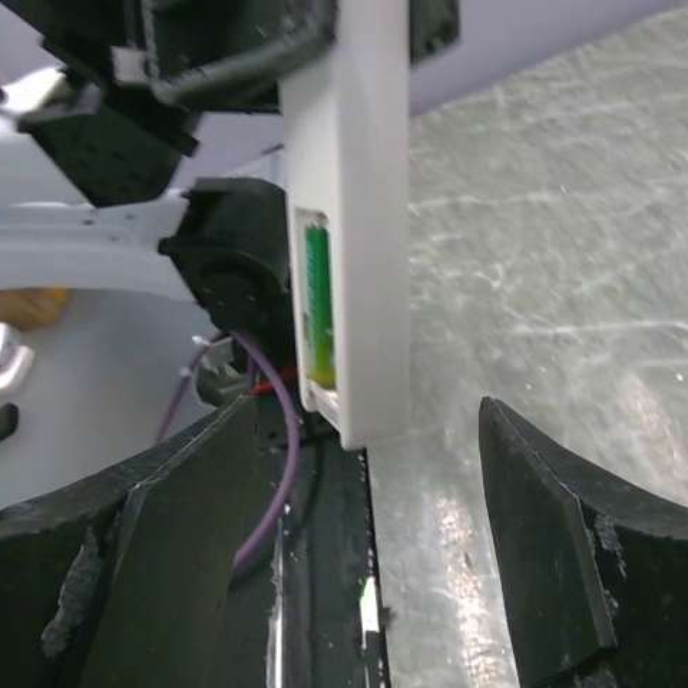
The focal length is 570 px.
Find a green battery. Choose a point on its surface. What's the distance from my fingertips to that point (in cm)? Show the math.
Where the fingertips would meet: pixel (366, 410), depth ≈ 14.9 cm
Green battery: pixel (320, 316), depth ≈ 15.3 cm
Ahead = object depth − fingertip depth = 15.3 − 14.9 = 0.4 cm
Right of the fingertips ≈ -1.3 cm
Down from the fingertips ≈ -2.5 cm
Total distance = √(ahead² + right² + down²) = √(0.4² + (-1.3)² + (-2.5)²) = 2.8 cm
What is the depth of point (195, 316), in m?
0.546
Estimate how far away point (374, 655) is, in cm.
31.4
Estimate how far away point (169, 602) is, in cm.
9.2
